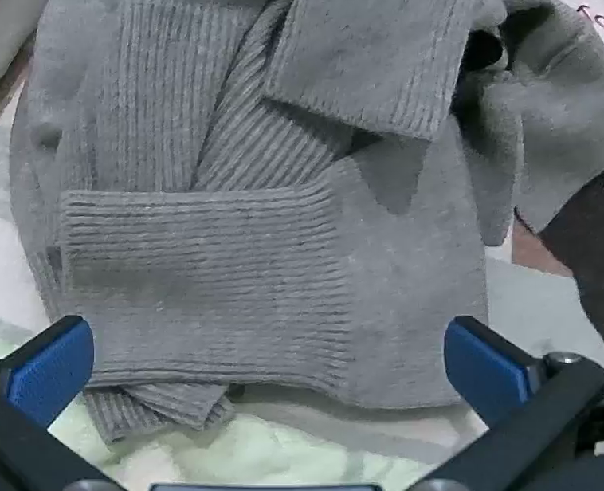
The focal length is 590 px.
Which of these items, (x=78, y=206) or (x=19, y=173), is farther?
(x=19, y=173)

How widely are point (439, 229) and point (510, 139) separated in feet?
0.208

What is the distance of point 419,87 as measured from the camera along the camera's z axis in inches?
9.50

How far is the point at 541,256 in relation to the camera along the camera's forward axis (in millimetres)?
347

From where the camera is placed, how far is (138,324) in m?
0.237

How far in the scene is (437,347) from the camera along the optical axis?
250mm

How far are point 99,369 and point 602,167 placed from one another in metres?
0.330

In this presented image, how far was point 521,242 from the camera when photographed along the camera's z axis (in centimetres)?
35.0

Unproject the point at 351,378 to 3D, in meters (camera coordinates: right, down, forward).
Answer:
(0.020, 0.055, 0.240)

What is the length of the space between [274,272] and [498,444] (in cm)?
17.4

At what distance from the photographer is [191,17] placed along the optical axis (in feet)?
0.757

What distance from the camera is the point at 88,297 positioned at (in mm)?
235

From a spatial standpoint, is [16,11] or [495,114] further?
[16,11]

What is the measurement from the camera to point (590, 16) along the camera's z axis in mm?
492

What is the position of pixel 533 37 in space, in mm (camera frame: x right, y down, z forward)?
(139, -119, 316)

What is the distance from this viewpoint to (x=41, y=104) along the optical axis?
0.287 meters

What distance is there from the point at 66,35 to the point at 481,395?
27.9 centimetres

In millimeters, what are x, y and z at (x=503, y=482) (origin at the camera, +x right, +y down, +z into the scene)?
(25, 30, 66)

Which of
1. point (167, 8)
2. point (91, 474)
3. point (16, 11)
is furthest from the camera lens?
point (16, 11)

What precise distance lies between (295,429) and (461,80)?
0.629 feet

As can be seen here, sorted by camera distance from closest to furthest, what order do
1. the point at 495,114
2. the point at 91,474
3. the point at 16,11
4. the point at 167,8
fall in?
the point at 91,474, the point at 167,8, the point at 495,114, the point at 16,11

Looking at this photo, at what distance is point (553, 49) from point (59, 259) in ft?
0.965
